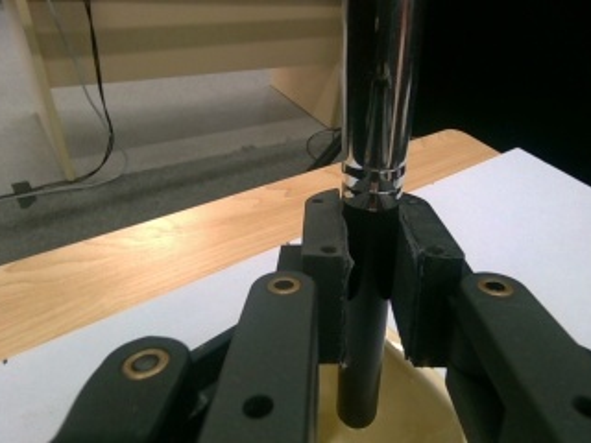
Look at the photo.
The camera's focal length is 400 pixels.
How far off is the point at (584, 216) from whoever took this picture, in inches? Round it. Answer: 17in
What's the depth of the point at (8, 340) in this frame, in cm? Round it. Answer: 27cm
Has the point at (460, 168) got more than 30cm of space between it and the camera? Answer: Yep
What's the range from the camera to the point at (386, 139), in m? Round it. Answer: 0.08m
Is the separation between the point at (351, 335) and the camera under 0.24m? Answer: Yep
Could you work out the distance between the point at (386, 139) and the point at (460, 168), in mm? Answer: 481mm
